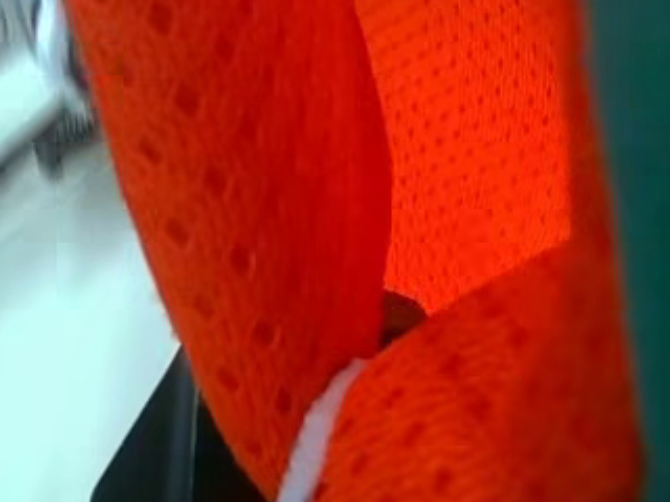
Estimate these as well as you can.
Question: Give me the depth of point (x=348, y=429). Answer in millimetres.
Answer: Roughly 60 millimetres.

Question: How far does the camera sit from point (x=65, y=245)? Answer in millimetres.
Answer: About 344 millimetres from the camera.

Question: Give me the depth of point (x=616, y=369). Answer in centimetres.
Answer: Roughly 5.4 centimetres from the viewpoint.

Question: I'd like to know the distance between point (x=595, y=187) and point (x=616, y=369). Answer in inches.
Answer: About 0.5 inches.

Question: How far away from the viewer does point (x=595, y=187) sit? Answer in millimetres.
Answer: Approximately 56 millimetres.

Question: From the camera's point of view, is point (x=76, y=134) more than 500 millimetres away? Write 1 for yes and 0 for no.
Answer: 0

